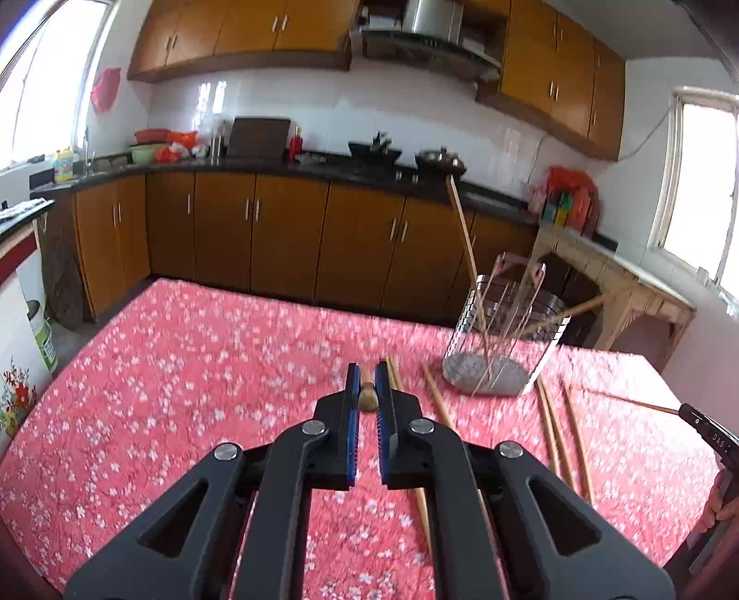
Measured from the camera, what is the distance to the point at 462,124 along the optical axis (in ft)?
5.19

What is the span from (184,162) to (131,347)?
5.188ft

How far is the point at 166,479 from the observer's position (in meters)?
0.15

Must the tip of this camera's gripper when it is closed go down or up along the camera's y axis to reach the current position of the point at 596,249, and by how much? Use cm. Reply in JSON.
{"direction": "up", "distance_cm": 23.9}

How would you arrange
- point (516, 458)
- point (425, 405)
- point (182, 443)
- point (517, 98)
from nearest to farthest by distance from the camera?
point (516, 458), point (182, 443), point (425, 405), point (517, 98)

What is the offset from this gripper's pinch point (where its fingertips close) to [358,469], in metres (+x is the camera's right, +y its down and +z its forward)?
(-0.009, 0.116, 0.091)

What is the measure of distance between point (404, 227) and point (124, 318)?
126.0 centimetres

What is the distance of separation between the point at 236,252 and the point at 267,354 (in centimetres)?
127.4

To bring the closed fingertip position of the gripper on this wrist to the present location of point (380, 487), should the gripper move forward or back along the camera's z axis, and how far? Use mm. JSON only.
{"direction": "forward", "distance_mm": 77}

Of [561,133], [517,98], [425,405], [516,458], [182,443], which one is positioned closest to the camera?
[516,458]

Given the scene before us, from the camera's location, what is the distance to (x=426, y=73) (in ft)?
4.63

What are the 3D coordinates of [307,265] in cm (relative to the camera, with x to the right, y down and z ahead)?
(-31.7, -18.2, 146.2)

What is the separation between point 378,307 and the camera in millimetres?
1594

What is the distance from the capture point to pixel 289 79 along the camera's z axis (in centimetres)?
142.3

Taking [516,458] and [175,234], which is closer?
[516,458]

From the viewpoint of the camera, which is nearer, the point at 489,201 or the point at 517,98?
the point at 517,98

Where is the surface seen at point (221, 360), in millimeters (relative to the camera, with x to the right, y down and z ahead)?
(-174, 72, 301)

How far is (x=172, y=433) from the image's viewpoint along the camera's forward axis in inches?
7.80

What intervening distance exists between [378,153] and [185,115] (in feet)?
5.09

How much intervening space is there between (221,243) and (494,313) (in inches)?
57.86

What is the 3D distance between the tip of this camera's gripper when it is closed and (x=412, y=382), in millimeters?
226

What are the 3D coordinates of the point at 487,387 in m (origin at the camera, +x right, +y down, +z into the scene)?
(0.155, 0.115, 0.336)

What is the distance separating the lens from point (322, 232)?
1.38 m

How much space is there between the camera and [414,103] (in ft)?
5.00

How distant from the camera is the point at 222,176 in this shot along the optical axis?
1.21 meters

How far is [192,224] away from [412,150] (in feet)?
4.68

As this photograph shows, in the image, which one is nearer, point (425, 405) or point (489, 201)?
point (425, 405)
